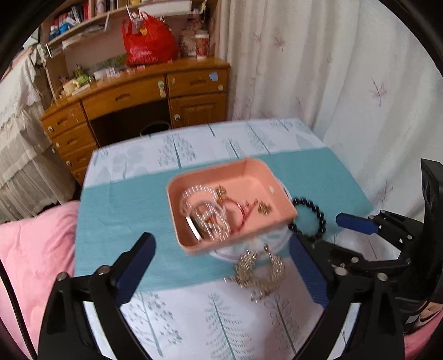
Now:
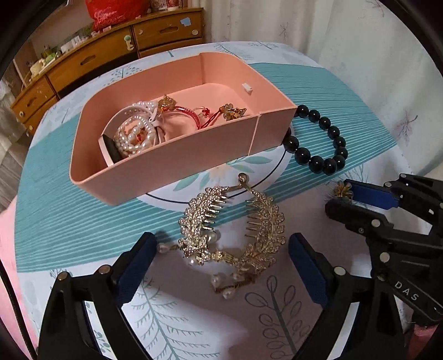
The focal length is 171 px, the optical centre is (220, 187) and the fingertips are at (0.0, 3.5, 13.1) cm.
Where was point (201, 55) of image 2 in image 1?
[245, 161]
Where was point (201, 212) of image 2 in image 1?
[246, 263]
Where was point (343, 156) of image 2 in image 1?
[322, 232]
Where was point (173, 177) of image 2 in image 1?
[230, 244]
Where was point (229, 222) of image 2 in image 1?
[258, 267]
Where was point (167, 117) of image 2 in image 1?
[223, 203]
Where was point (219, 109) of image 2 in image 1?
[254, 202]
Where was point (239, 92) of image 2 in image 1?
[266, 189]
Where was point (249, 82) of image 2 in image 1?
[273, 187]
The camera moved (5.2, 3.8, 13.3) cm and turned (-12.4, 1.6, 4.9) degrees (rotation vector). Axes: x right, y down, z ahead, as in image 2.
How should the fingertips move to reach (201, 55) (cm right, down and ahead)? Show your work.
Match in image 1: (245, 161)
Lens distortion: too large to triangulate
Depth: about 15.6 cm
Right of the camera: about -2.3 cm
Down from the camera: about -15.6 cm
Offset = (right, down, depth) - fingertips = (-2.3, -15.6, 15.6) - (0.0, 3.5, 13.1) = (-2.3, -19.1, 2.5) cm
Between the fingers? no
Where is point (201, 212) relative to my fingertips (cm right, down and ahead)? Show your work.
Match in image 1: (246, 263)
Lens distortion: too large to triangulate
Depth: about 12.0 cm
Right of the camera = (x - centre x) * depth / focal length = (201 - 220) * 12.0 / 171 = -1.3 cm
Down from the camera = (y - centre y) * depth / focal length = (212 - 187) * 12.0 / 171 = 1.8 cm
Offset = (right, down, depth) - fingertips = (-1.3, 1.8, 12.0) - (0.0, 3.5, 13.1) = (-1.3, -1.7, -1.1) cm
Between the fingers? no
